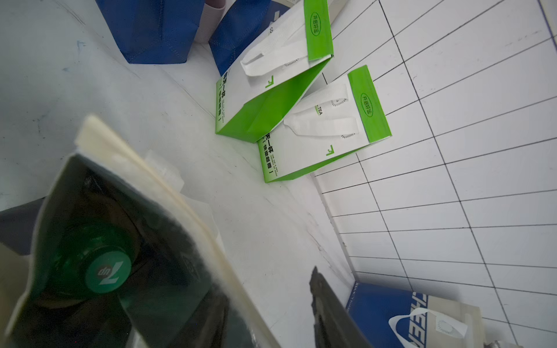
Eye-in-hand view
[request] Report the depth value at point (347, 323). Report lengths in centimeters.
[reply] 6.4 cm
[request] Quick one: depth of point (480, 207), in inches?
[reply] 15.0 in
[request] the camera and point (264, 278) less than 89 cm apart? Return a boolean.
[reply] True
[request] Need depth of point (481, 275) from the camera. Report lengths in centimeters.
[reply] 41.1 cm
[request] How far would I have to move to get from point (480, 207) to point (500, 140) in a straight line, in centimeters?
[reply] 12.5 cm
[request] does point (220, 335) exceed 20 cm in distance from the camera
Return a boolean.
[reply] False
